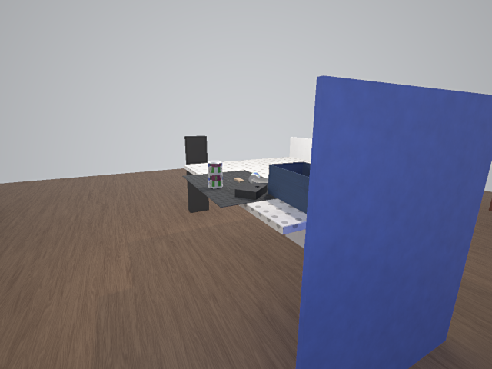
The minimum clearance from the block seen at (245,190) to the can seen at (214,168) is 0.113m.
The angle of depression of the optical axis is 15 degrees.
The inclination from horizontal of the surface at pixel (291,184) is 90 degrees.
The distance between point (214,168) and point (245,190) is 0.197m.
